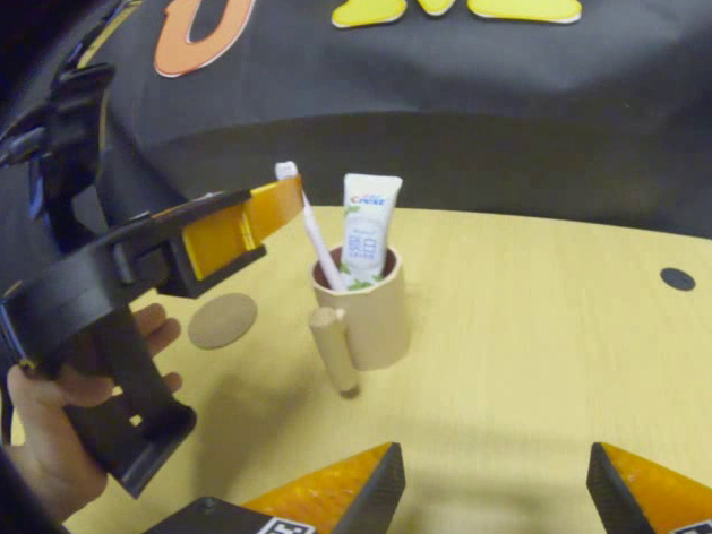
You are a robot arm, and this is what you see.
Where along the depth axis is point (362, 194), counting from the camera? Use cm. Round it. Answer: 30 cm
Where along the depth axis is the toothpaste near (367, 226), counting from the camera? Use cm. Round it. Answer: 30 cm
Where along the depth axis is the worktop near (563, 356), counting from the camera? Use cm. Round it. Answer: 29 cm
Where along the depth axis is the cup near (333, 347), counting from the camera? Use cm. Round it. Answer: 27 cm
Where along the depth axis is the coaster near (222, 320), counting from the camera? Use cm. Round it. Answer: 43 cm
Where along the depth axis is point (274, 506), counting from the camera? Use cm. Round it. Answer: 9 cm
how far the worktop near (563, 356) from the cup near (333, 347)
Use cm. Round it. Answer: 21 cm
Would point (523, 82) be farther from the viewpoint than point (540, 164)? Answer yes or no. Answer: no
